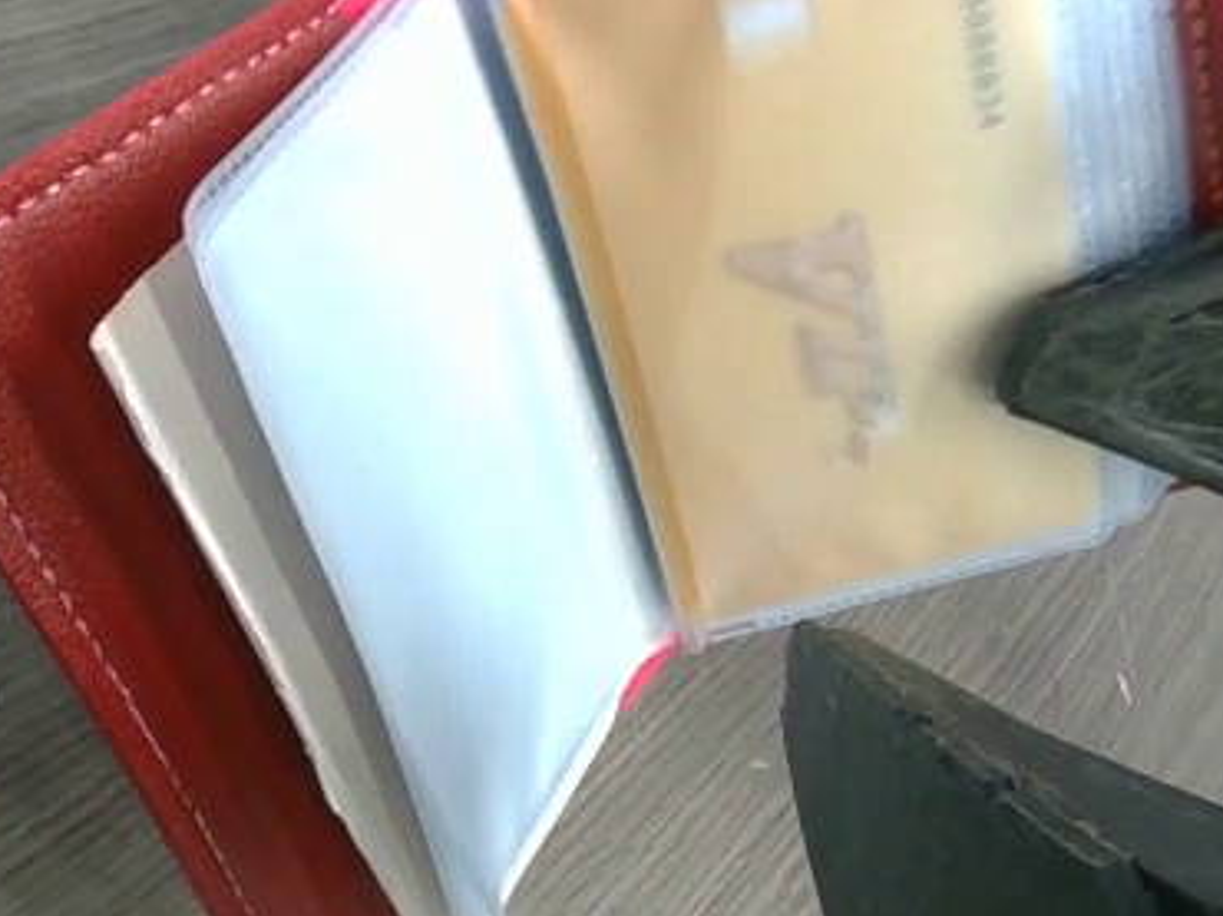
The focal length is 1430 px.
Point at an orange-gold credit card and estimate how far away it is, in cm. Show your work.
Location: (788, 67)
Opposite edges: (589, 312), (1067, 168)
Span in pixels = sqrt((1067 - 589)^2 + (312 - 168)^2) = 499 px
True span: about 5.4 cm
Depth = focal length * true span / span in pixels = 1430 * 5.4 / 499 = 15.5 cm
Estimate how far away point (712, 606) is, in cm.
18.0
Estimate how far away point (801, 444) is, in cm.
16.9
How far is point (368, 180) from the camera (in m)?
0.13
